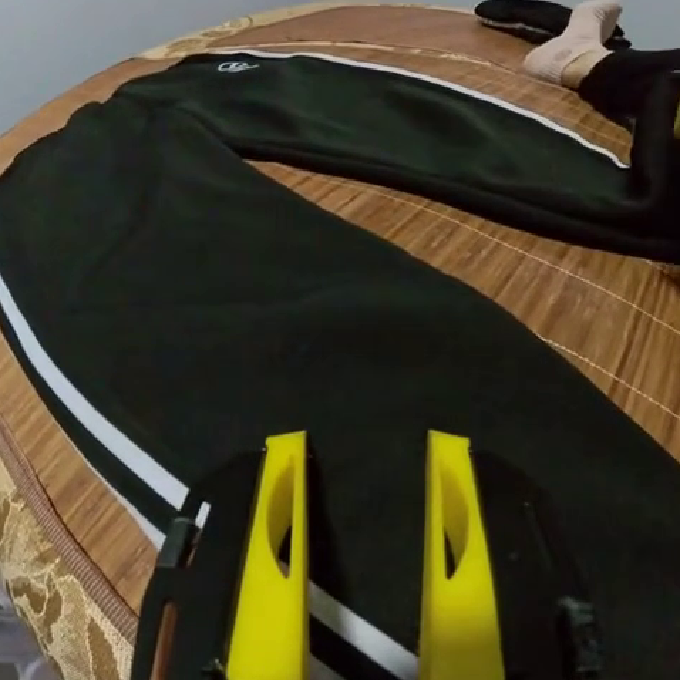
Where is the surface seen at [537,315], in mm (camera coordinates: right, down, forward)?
(139, -23, 269)

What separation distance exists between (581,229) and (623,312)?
0.093m

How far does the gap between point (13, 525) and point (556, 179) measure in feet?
1.771

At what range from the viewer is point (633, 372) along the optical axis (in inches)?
9.07

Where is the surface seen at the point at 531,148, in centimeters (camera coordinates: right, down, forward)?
(20.1, -22.0, 39.7)

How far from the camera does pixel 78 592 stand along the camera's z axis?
0.171m

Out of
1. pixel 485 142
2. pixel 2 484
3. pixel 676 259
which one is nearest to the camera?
pixel 2 484

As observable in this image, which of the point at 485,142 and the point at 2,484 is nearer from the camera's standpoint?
the point at 2,484

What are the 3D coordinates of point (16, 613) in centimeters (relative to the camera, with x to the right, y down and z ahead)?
(-24.6, 17.8, 18.9)

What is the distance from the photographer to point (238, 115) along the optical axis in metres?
0.492

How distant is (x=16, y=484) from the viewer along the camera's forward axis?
0.221m

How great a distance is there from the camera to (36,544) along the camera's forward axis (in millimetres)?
194

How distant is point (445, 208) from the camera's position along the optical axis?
1.173 feet

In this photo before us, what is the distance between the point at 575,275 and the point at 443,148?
19.7cm

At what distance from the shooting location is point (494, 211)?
341 mm

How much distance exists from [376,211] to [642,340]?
0.796 ft

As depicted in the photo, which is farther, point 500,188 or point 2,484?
point 500,188

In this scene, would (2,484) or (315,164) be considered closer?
(2,484)

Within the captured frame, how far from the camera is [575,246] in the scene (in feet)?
1.038

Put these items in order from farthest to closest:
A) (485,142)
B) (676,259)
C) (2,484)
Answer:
(485,142)
(676,259)
(2,484)

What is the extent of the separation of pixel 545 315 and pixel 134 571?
0.309 meters

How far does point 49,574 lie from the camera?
0.597 feet

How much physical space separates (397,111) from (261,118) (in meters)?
0.165
